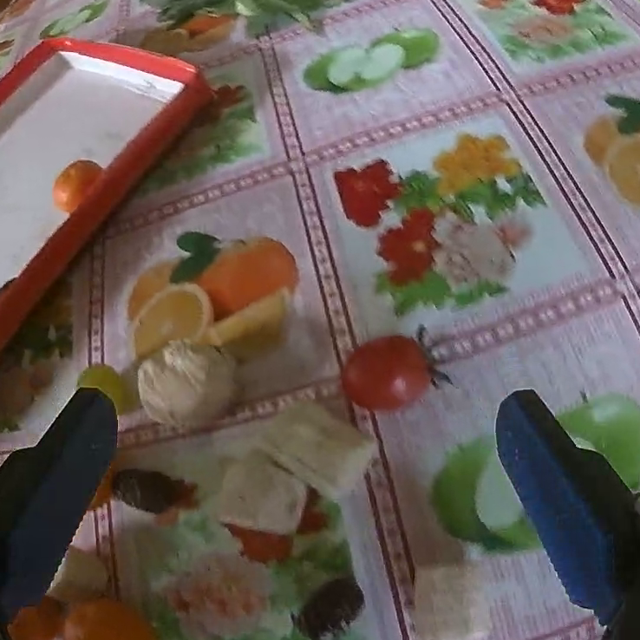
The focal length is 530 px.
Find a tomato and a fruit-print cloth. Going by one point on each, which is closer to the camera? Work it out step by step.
Tomato: at (386, 374), depth ≈ 18.0 cm
Fruit-print cloth: at (566, 103), depth ≈ 25.1 cm
Depths: 18.0 < 25.1
Closer to the camera: tomato
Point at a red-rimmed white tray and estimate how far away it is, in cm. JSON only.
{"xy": [2, 177], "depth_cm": 34.2}
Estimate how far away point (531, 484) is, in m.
0.088
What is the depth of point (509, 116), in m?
0.256
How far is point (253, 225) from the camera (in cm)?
26.4
